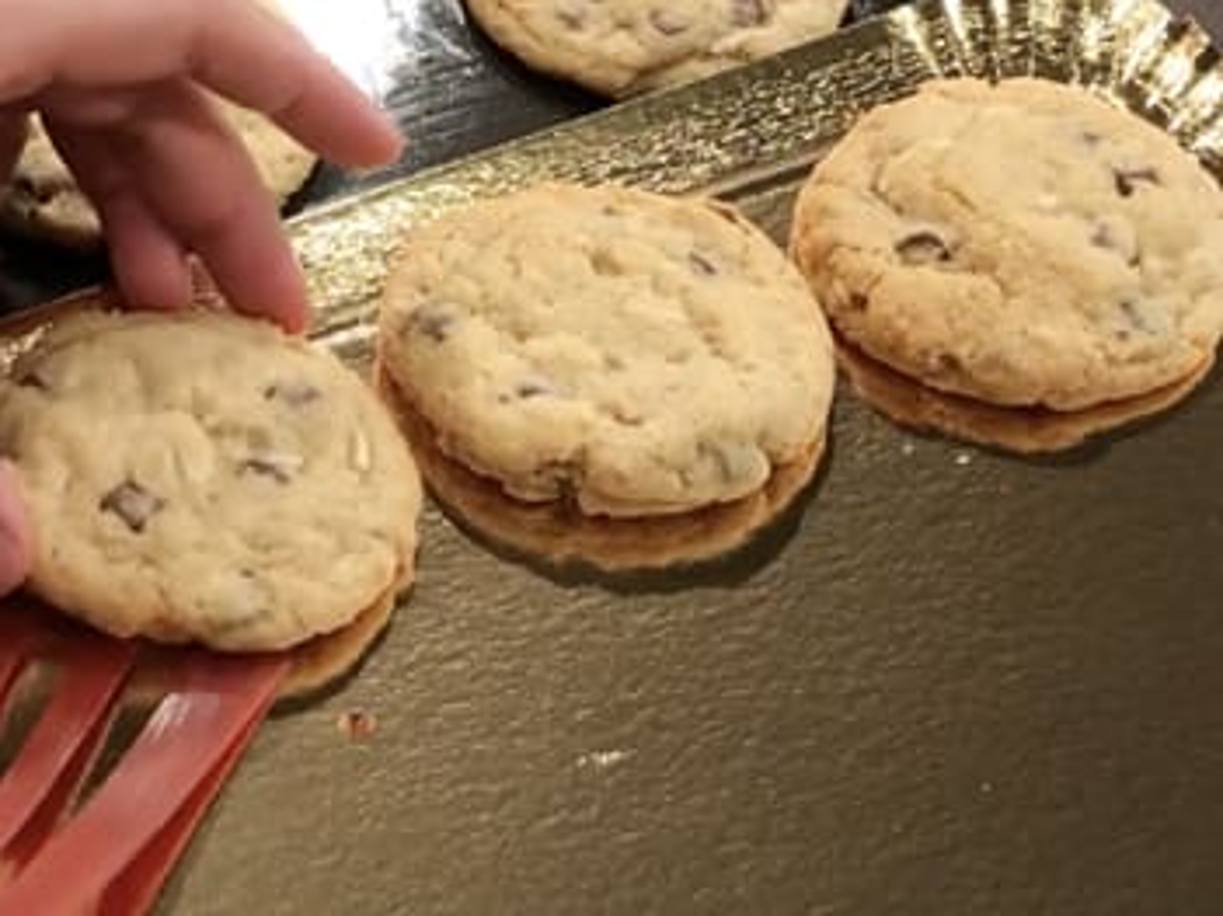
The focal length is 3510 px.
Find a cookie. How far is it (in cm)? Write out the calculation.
Location: (608, 370)
Opposite edges: (381, 311), (824, 430)
Span in pixels = sqrt((824 - 381)^2 + (430 - 311)^2) = 459 px
True span ≈ 8.0 cm
Depth = focal length * true span / span in pixels = 3510 * 8.0 / 459 = 61.2 cm
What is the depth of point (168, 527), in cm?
57.7
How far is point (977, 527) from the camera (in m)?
0.61
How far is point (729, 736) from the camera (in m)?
0.58
